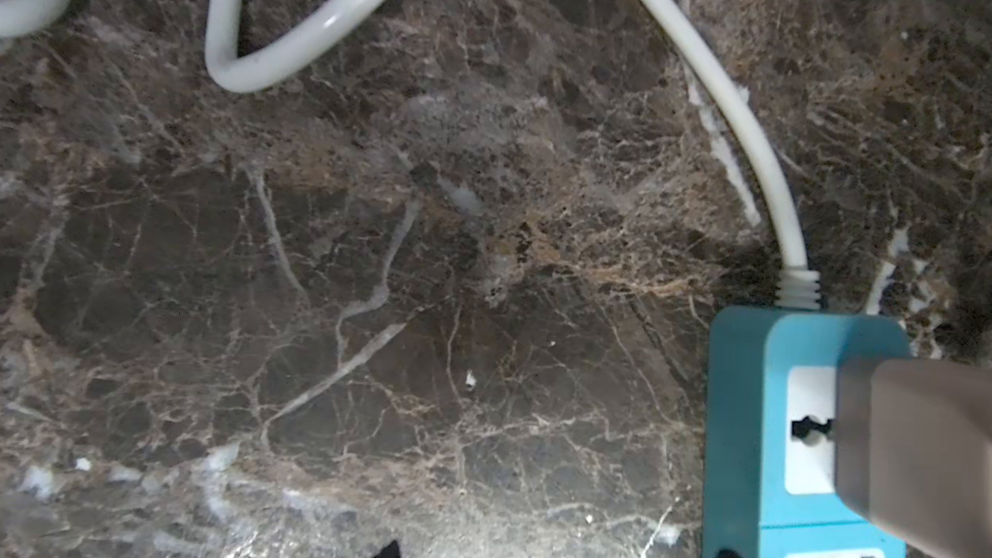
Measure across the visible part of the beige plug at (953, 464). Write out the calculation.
Real span ≈ 4.1 cm
Edge pixels: (934, 557), (975, 367)
Span in the image = √((975 − 934)² + (557 − 367)²) = 194 px
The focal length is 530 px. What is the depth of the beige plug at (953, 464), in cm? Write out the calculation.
Depth = focal length × real span / span in the image = 530 × 4.1 / 194 = 11.2 cm
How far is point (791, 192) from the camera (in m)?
0.185
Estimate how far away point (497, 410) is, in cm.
16.4
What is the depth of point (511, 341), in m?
0.165
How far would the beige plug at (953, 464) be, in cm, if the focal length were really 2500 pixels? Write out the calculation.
Depth = focal length × real span / span in the image = 2500 × 4.1 / 194 = 52.8 cm
